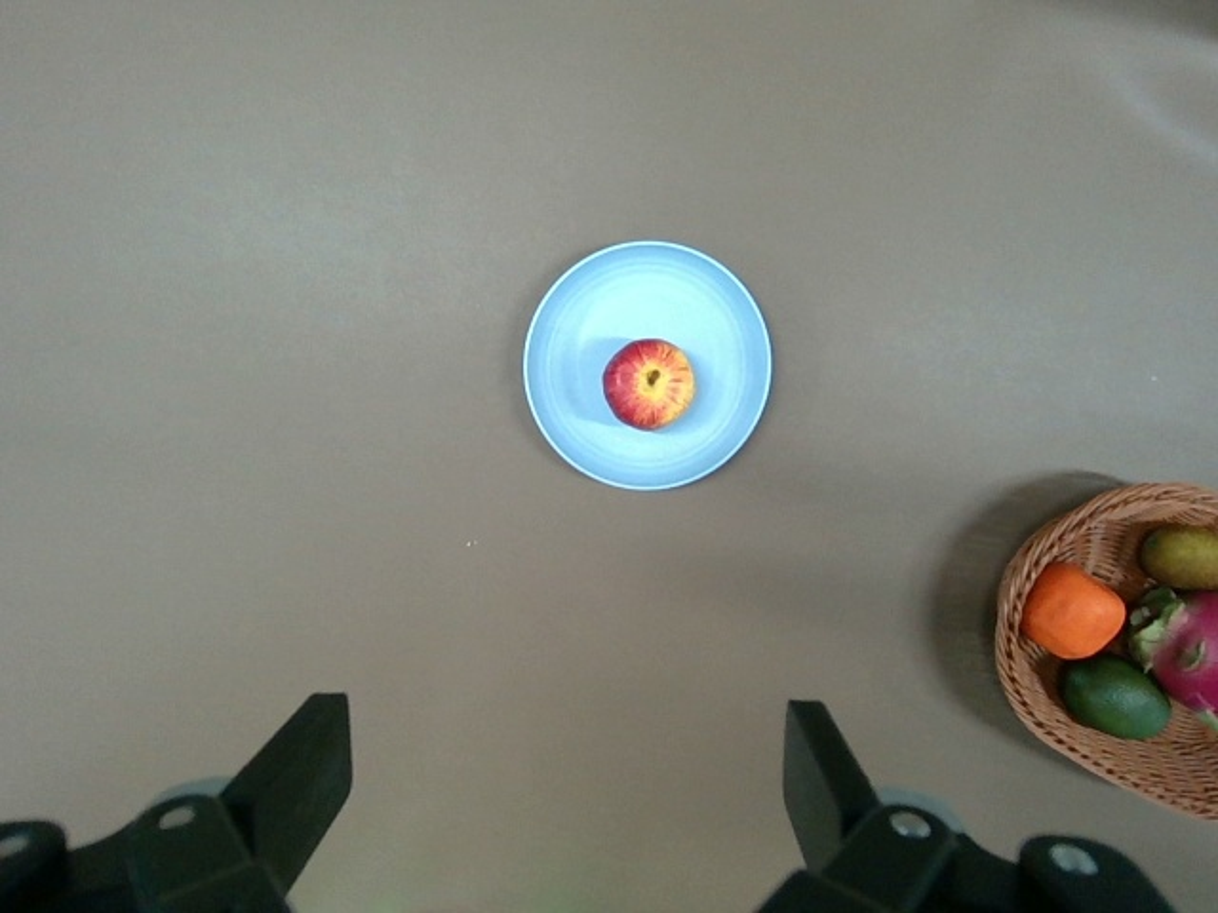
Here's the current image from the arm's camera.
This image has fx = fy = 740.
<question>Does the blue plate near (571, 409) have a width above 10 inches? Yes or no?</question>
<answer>No.</answer>
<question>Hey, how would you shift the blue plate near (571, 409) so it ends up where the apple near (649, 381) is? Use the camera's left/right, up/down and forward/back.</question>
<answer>Right 2.4 inches, up 0.7 inches and back 2.4 inches.</answer>
